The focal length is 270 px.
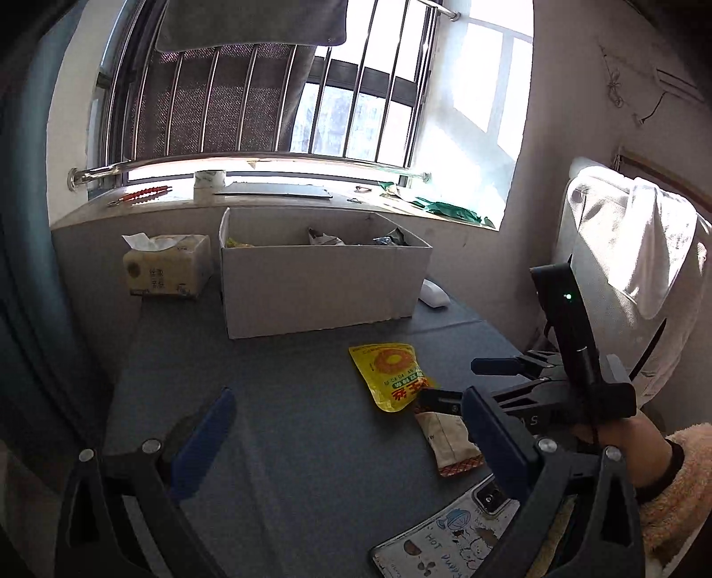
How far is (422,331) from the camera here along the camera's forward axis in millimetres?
401

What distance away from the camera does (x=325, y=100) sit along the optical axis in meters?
0.742

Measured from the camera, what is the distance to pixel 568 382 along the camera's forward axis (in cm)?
13.6

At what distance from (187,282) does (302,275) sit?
0.636ft

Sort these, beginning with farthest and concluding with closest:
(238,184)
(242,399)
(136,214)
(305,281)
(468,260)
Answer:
(468,260) > (238,184) > (136,214) > (305,281) > (242,399)

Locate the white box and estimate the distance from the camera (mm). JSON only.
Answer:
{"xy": [321, 285], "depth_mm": 331}

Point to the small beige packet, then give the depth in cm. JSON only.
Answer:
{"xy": [450, 438], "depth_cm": 22.4}

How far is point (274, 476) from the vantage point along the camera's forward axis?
0.184 m

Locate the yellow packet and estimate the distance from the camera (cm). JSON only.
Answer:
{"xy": [392, 374], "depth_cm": 29.1}

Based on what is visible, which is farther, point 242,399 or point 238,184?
point 238,184

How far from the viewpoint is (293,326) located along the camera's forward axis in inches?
13.68

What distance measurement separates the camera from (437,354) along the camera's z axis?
361 millimetres

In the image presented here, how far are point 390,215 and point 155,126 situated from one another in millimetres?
825

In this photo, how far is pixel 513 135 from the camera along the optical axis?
595 millimetres

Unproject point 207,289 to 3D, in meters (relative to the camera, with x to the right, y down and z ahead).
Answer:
(-0.236, -0.030, 0.407)

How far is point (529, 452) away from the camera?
0.201 feet

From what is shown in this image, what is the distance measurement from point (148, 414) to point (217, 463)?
3.58 inches

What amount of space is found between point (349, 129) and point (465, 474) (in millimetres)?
1007

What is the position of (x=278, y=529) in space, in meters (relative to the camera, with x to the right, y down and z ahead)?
(-0.052, 0.161, 0.144)

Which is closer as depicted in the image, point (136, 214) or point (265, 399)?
point (265, 399)

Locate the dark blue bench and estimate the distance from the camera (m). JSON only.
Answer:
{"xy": [276, 383], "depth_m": 0.274}
